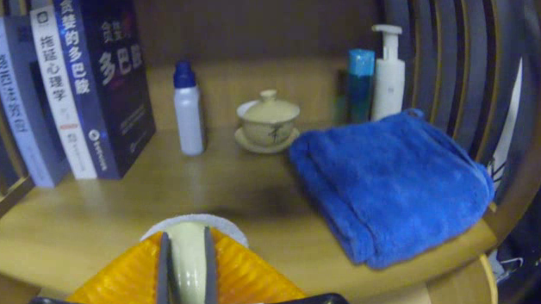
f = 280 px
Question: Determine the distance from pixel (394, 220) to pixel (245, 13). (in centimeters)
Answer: 36

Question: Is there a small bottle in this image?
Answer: yes

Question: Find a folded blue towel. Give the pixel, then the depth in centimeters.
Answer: (387, 184), 22 cm

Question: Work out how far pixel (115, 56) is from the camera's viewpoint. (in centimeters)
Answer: 28

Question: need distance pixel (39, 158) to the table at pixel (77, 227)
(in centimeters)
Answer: 12

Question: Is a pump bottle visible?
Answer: yes

